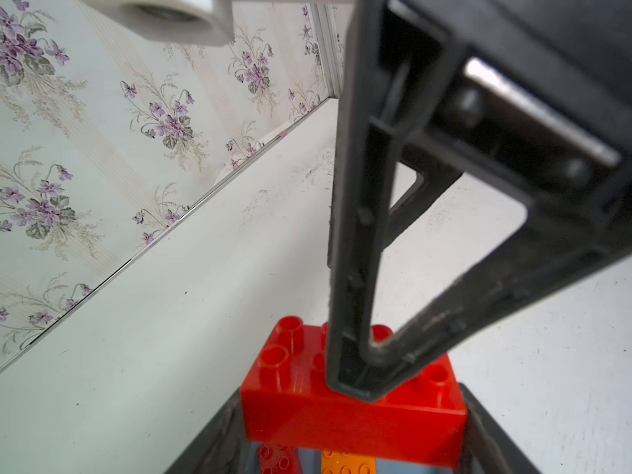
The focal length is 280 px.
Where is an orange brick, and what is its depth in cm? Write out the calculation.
Position in the image: (347, 469)
Opposite edges: (321, 470), (375, 470)
Span in the image = 375 − 321 = 54 px
Physical span ≈ 4.8 cm
Distance from the camera = focal length × physical span ÷ span in the image = 280 × 4.8 ÷ 54 = 24.9 cm
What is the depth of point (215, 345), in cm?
36.6
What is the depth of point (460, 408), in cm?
8.0
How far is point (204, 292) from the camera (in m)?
0.42
